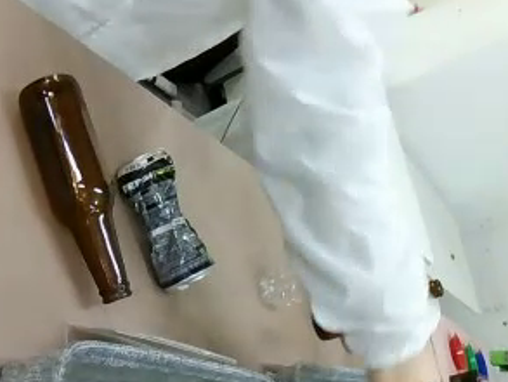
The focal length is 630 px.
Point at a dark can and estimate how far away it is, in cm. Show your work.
Location: (163, 223)
Opposite edges: (138, 158), (189, 284)
Size in the image = sqrt((189 - 138)^2 + (284 - 158)^2) = 136 px
Real size ≈ 12.7 cm
Depth = focal length * real size / size in the image = 630 * 12.7 / 136 = 58.8 cm
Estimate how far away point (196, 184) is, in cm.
74.2
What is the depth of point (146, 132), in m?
0.684
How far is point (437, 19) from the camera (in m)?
2.399
